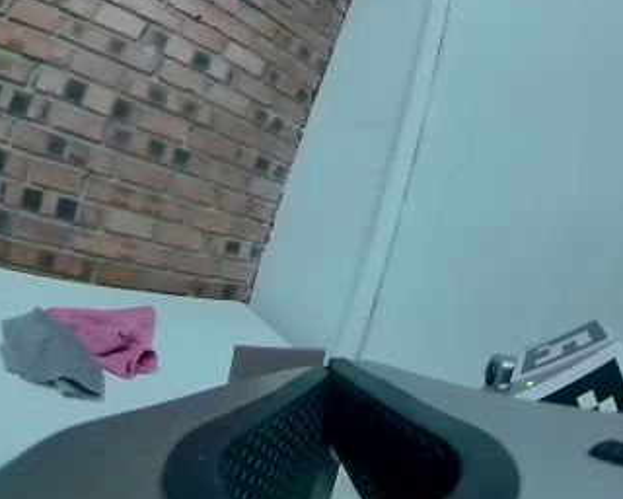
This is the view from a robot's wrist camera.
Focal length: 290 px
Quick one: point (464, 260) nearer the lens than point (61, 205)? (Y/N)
Y

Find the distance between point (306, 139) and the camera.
The camera is 802 millimetres from point (306, 139).

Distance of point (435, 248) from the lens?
466 millimetres from the camera.

